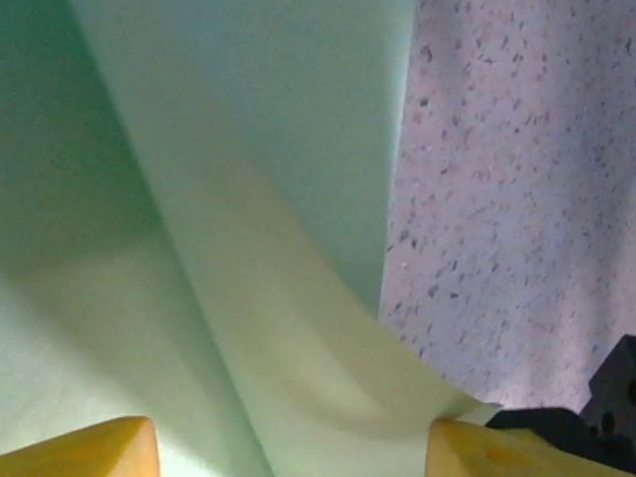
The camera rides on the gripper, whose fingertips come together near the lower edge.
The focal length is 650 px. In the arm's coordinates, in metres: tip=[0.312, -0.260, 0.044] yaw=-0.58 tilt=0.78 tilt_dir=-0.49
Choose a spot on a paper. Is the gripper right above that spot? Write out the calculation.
Paper: pixel (249, 35)
Where the gripper would land: (165, 359)
Gap right in the picture ≈ 0.019 m
Gap up in the picture ≈ 0.054 m
Picture right, in the arm's axes = (cos(yaw), sin(yaw)) = (cos(-0.58), sin(-0.58)) = (0.836, -0.548)
Picture up, in the arm's axes = (-sin(yaw), cos(yaw)) = (0.548, 0.836)
Move = gap right * picture right + gap up * picture up = 0.019 * (0.836, -0.548) + 0.054 * (0.548, 0.836) = (0.045, 0.035) m
New position = tip + move = (0.312, -0.260) + (0.045, 0.035) = (0.357, -0.225) m
Distance to move = sqrt(0.045^2 + 0.035^2) = 0.057 m
Lined up (within 0.02 m)? 0.057 >= 0.02, so no
